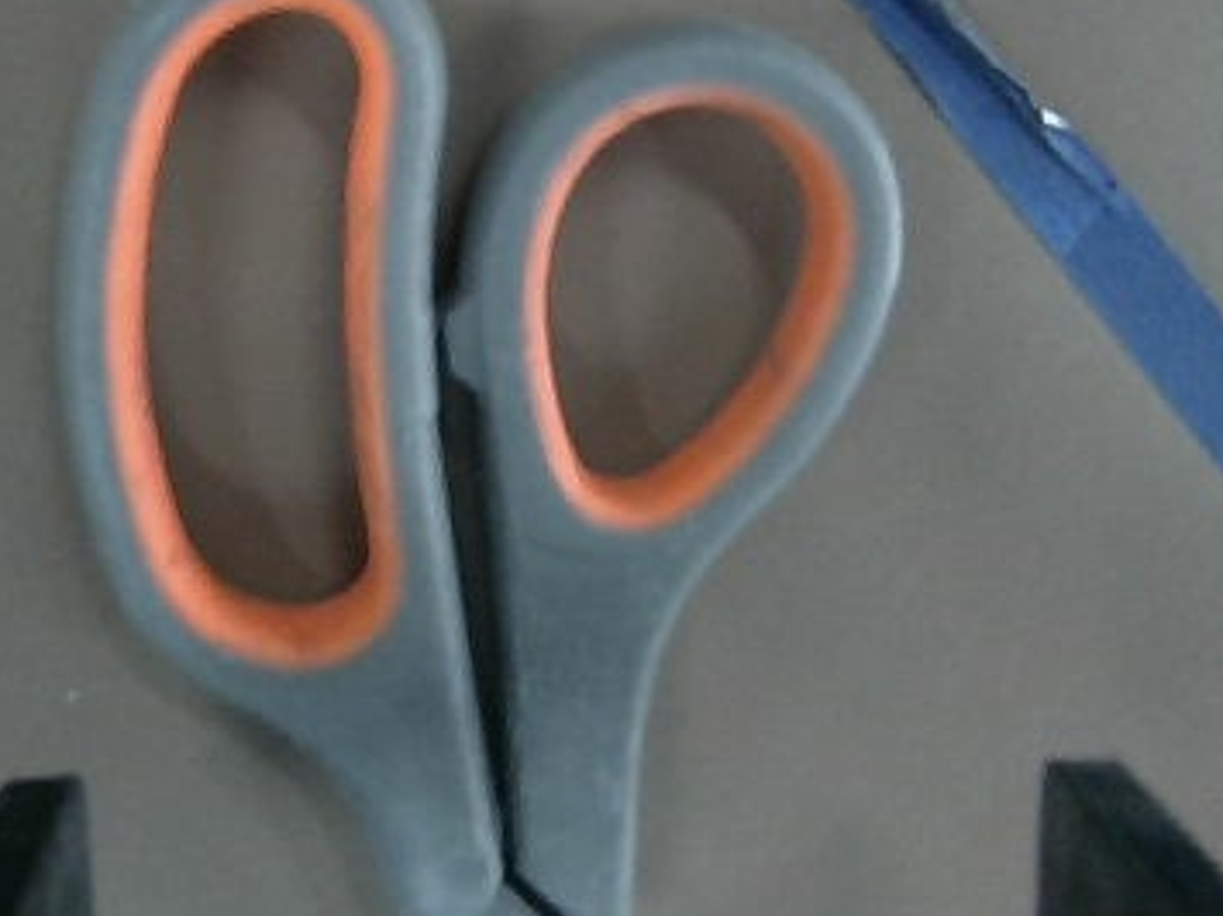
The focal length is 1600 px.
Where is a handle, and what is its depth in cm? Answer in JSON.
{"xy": [363, 673], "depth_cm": 15.3}
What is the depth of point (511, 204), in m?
0.151
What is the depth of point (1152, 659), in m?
0.170
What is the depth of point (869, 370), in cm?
16.2
